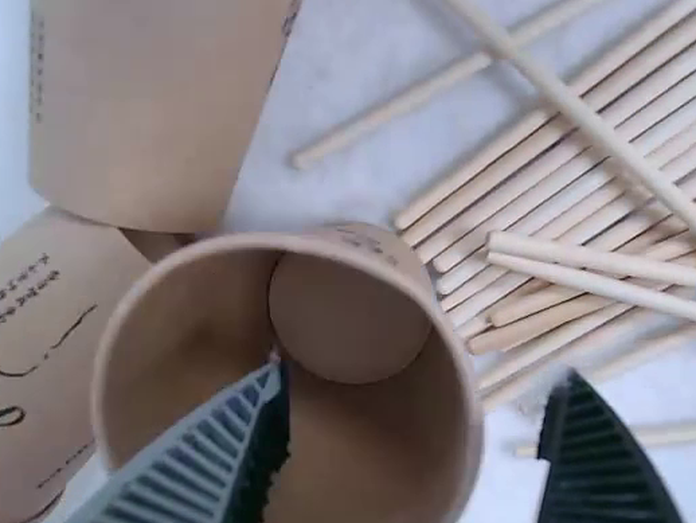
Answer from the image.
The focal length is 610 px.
please estimate depth for the spot at pixel [393, 336]
A) 3.9 inches B) 7.9 inches

B)

Compute the depth of the spot at pixel [677, 27] in camera coordinates.
A) 6.9 inches B) 4.3 inches

A)

delta depth the spot at pixel [324, 289] vs the spot at pixel [34, 270]?
A) 0.9 inches B) 1.9 inches C) 4.1 inches

B)

Need to know the nearer one: the spot at pixel [531, 36] or the spot at pixel [106, 172].
A) the spot at pixel [106, 172] B) the spot at pixel [531, 36]

A)

Compute the norm of the vector from the spot at pixel [324, 289] to the spot at pixel [34, 270].
A) 3.4 inches B) 12.5 inches C) 6.5 inches D) 1.8 inches

A)

How far is the spot at pixel [324, 218] from where the picture was taken?
A) 15.3 inches B) 30.2 inches C) 7.7 inches

C)

